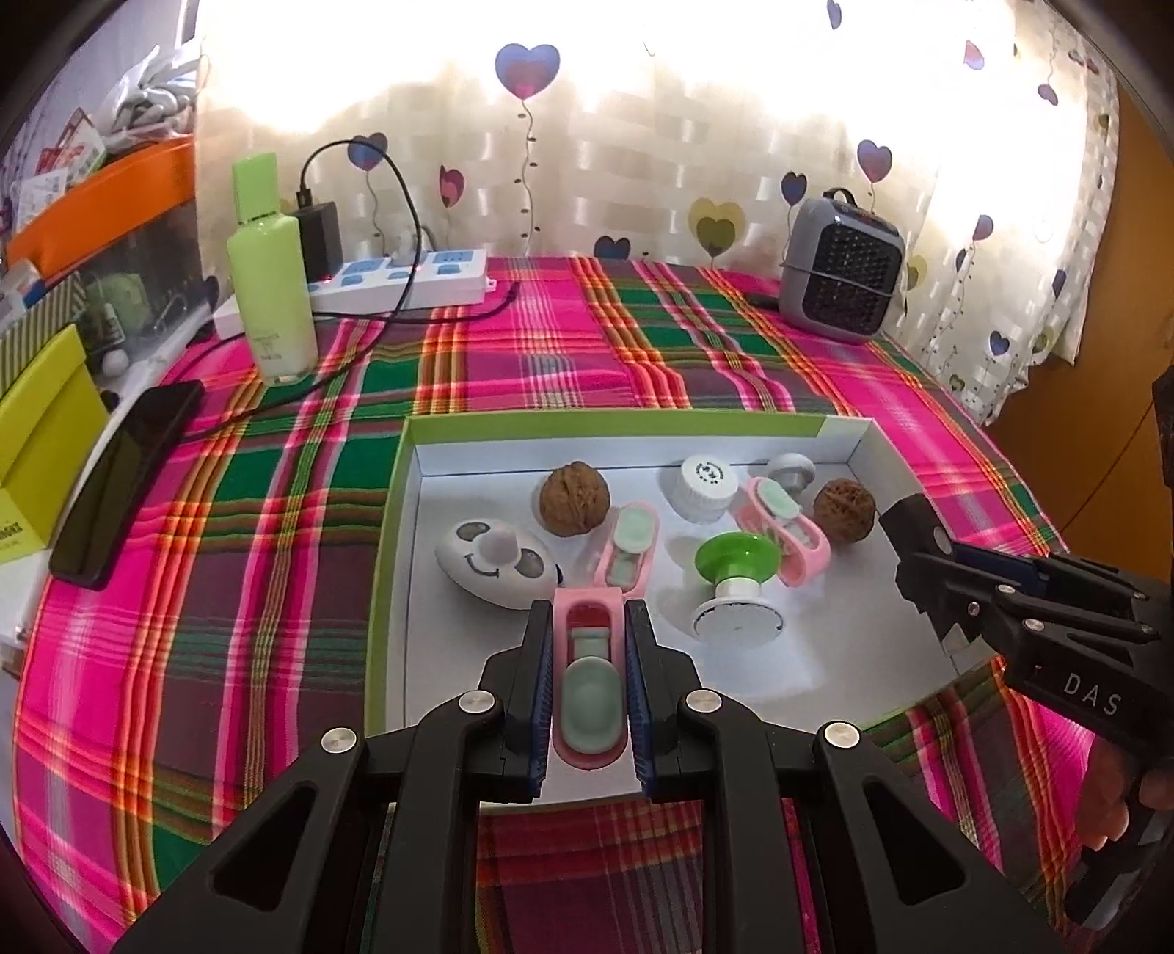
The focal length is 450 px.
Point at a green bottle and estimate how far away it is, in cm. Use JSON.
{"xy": [266, 266], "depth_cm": 18.5}
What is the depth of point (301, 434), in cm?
21.2
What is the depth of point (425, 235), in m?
0.397
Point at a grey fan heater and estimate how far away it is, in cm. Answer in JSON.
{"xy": [845, 256], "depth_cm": 30.4}
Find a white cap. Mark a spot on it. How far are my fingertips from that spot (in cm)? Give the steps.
Where the fingertips would meet: at (585, 616), depth ≈ 13.1 cm
White cap: at (703, 492), depth ≈ 18.4 cm
Forward = object depth - fingertip depth = 18.4 - 13.1 = 5.3 cm
Right of the fingertips ≈ 4.9 cm
Down from the fingertips ≈ -3.8 cm
Distance = sqrt(forward^2 + right^2 + down^2) = sqrt(5.3^2 + 4.9^2 + (-3.8)^2) = 8.2 cm
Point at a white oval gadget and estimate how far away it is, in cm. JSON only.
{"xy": [495, 561], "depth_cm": 14.7}
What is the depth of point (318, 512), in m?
0.178
